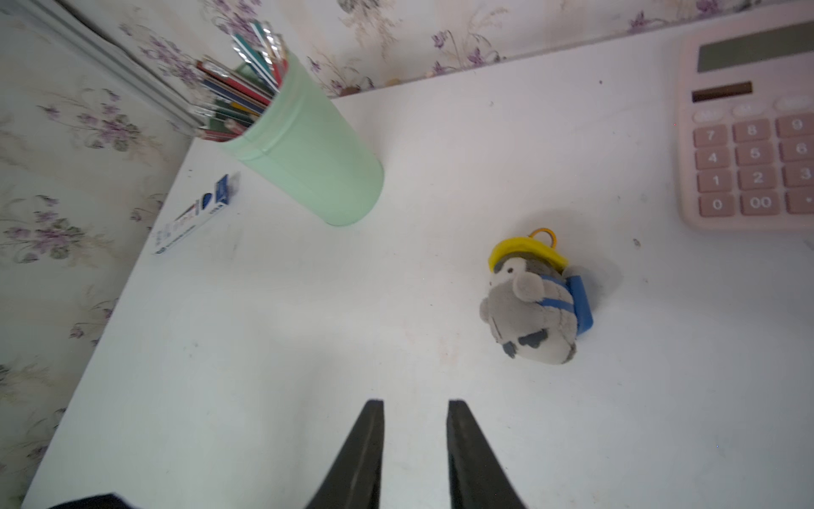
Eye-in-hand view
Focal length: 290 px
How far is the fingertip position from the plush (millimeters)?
about 122 mm
